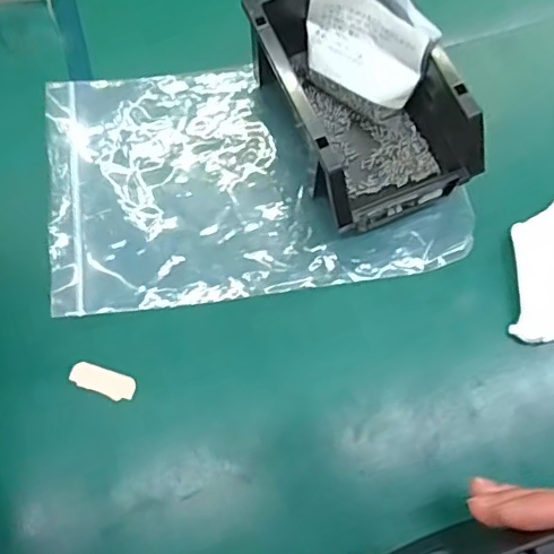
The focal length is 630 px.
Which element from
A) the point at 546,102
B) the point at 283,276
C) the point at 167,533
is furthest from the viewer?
the point at 546,102

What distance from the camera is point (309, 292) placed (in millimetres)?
413

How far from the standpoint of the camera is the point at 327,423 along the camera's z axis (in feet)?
1.30

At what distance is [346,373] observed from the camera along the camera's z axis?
0.40 meters

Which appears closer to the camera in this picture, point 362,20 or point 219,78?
point 362,20

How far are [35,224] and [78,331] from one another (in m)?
0.09

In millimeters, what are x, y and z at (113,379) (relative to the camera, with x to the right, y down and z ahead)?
(-103, 64, 397)

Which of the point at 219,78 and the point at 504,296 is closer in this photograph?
the point at 504,296

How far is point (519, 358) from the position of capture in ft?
1.31

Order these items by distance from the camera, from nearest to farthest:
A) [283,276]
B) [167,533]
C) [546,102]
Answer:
[167,533] < [283,276] < [546,102]

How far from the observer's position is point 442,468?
0.39 m

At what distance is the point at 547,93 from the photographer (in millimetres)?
460

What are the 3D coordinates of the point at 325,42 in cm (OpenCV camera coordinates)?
(3.3, -16.1, 42.6)

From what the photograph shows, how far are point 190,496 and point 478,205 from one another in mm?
262

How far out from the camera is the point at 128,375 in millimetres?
399

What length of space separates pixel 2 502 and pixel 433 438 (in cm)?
26.0

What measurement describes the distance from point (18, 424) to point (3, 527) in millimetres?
58

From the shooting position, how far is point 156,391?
1.304 ft

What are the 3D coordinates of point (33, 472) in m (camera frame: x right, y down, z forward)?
(-0.148, 0.118, 0.382)

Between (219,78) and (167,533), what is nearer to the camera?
(167,533)

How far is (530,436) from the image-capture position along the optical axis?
0.39m

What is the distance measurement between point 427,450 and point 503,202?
170 millimetres

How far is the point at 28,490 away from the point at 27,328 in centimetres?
9.7
